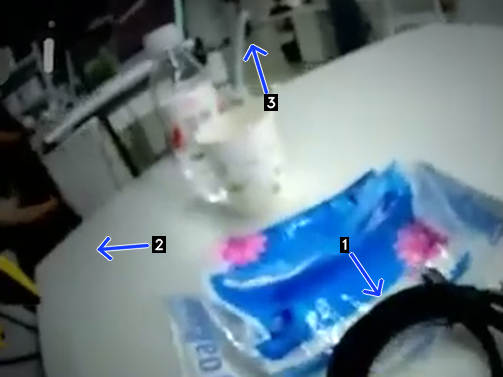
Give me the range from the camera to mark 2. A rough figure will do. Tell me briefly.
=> Estimated at 15 inches.
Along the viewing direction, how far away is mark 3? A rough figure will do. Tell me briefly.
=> Its depth is about 157 inches.
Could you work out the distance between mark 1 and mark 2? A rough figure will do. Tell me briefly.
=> 13 inches
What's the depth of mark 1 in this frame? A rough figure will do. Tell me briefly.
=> I'd estimate 6 inches.
